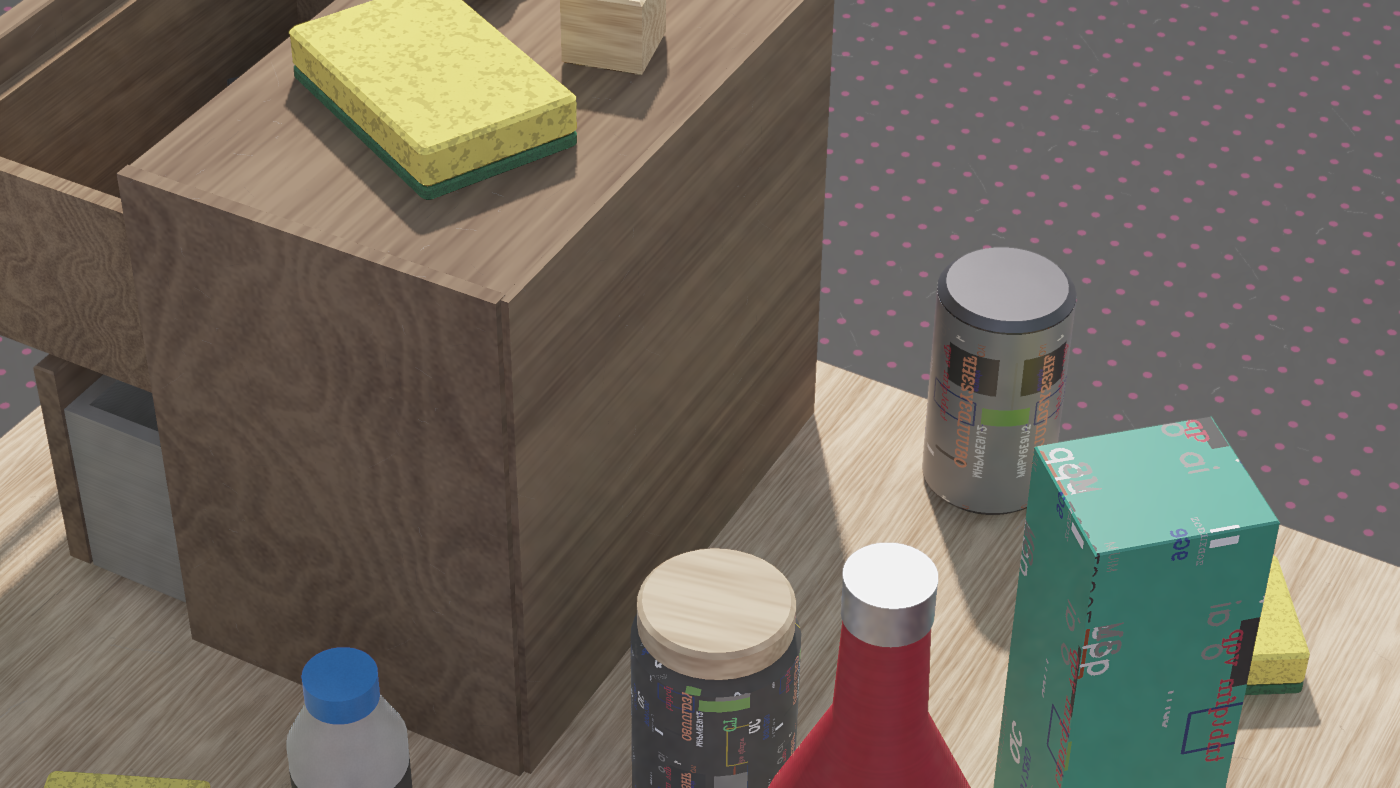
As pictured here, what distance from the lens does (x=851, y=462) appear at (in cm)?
131.9

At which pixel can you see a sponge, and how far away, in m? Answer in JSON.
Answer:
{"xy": [433, 91], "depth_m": 1.054}

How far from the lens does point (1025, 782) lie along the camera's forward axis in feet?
3.582

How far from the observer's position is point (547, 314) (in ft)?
3.349

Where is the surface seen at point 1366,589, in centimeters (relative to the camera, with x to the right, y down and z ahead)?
(32.1, 9.4, 125.1)

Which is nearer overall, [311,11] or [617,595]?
[617,595]

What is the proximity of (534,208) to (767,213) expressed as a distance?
0.633ft

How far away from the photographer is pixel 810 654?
3.982ft

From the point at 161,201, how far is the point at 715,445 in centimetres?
31.0

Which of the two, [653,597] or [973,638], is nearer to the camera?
[653,597]

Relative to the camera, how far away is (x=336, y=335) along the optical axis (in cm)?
104.1

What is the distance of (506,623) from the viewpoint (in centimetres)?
109.5

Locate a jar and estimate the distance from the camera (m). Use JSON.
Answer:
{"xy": [714, 673], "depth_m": 1.012}

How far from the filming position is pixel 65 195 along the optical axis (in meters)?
1.094

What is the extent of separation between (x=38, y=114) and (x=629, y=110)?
28.3 cm

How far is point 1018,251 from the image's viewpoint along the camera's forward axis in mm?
1254

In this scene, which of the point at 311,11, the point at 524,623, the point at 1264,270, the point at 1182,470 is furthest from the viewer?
the point at 1264,270

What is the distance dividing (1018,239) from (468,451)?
1.787 meters

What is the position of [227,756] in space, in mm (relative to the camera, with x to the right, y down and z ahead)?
(-211, 162, 1161)
